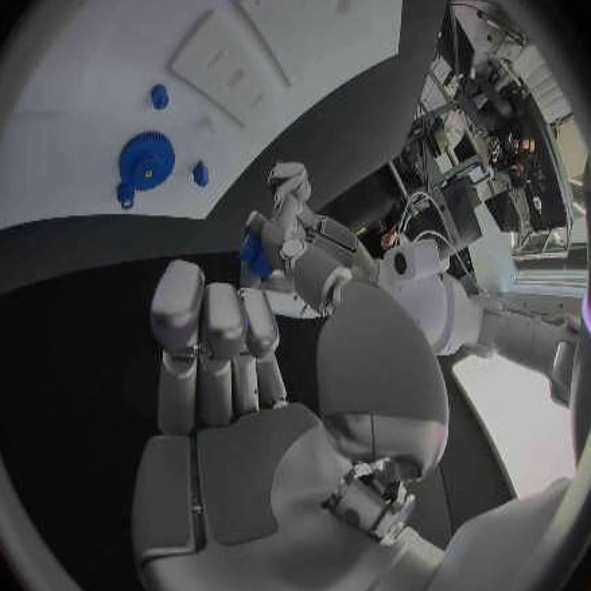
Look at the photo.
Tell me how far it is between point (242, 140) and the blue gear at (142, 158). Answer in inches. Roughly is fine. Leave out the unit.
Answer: 5
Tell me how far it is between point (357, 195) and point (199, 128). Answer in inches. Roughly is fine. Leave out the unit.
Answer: 53
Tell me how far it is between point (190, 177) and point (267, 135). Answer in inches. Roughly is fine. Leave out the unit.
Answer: 5
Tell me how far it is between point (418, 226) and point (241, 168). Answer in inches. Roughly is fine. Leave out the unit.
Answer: 47
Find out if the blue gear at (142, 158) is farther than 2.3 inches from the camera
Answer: yes
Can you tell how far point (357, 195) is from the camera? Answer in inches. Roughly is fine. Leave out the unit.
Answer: 50
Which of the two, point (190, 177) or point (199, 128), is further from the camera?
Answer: point (190, 177)
